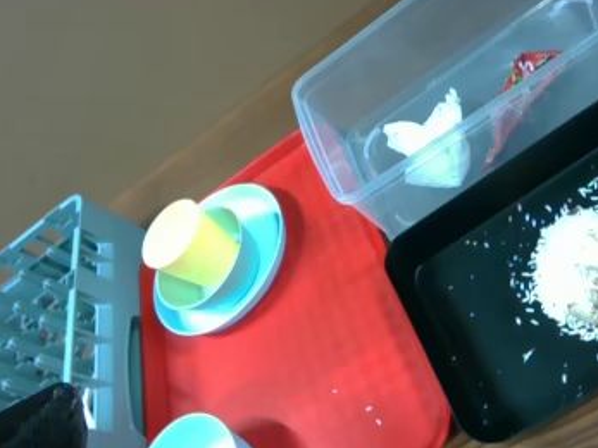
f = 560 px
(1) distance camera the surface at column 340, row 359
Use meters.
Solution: About 0.487 m
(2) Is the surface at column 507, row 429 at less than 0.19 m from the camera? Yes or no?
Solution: No
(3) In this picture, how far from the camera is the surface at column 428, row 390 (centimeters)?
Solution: About 42.5 cm
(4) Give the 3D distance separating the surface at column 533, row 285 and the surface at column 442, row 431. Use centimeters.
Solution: About 12.9 cm
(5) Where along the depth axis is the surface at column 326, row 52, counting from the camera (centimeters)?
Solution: About 73.0 cm
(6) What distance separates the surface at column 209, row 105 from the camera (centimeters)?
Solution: About 79.7 cm
